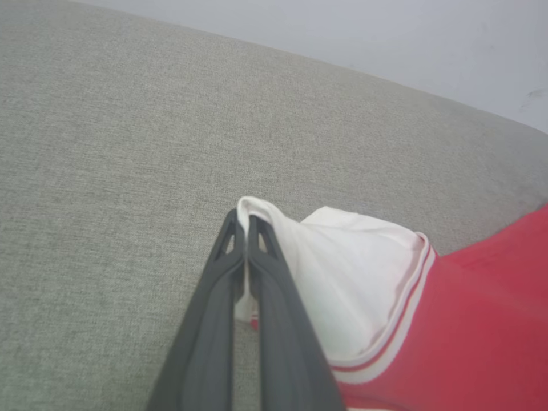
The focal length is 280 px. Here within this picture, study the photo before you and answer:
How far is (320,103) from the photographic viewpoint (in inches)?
12.13

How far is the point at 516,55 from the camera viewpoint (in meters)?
0.598

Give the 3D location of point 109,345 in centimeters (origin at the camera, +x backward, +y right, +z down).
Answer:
(-13.1, -8.0, 6.9)

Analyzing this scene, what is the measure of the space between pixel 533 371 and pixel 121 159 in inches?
11.73

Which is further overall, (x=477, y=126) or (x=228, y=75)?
(x=477, y=126)

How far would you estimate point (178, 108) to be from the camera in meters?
0.234

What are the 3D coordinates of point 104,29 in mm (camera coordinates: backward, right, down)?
(-290, -192, -199)

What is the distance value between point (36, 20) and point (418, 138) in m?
0.445

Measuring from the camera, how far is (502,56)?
1.971ft

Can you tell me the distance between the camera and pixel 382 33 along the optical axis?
1.796 ft

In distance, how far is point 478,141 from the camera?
14.79 inches

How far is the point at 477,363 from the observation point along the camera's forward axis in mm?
168

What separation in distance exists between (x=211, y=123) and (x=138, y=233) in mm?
117

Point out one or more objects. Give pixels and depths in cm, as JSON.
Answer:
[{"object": "garment", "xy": [492, 319], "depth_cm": 18.9}]

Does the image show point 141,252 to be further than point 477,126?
No

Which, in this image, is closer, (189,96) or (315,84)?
(189,96)

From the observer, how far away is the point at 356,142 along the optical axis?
0.918ft

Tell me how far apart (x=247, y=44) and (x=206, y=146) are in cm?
24.4
